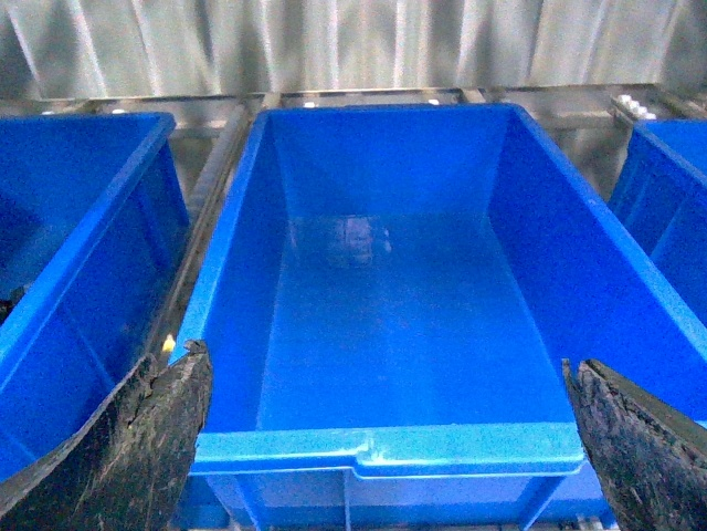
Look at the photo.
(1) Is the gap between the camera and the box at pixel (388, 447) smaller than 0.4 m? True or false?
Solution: true
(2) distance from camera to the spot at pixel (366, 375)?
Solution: 0.479 m
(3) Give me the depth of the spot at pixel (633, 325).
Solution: 0.334 m
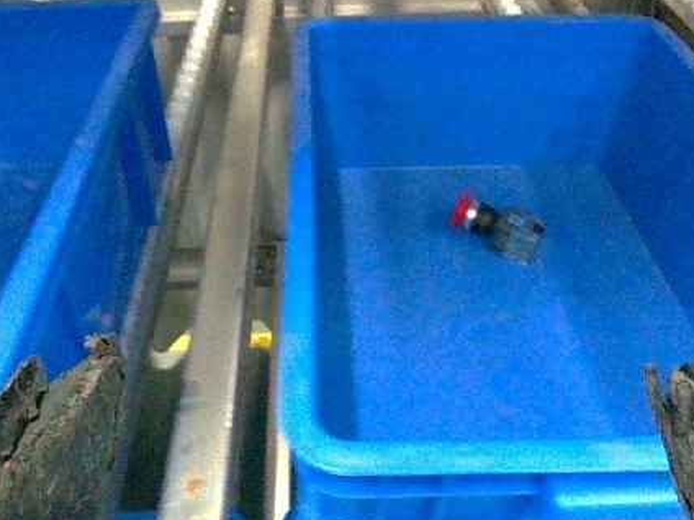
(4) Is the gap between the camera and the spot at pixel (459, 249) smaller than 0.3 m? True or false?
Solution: false
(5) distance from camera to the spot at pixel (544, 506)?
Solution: 0.278 m
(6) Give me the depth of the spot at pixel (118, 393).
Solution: 0.100 m
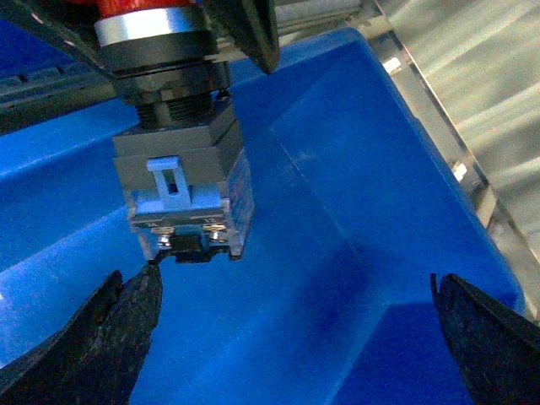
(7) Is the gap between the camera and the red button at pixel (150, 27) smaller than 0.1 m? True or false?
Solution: true
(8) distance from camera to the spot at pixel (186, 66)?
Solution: 0.083 m
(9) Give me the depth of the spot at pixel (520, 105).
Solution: 0.754 m
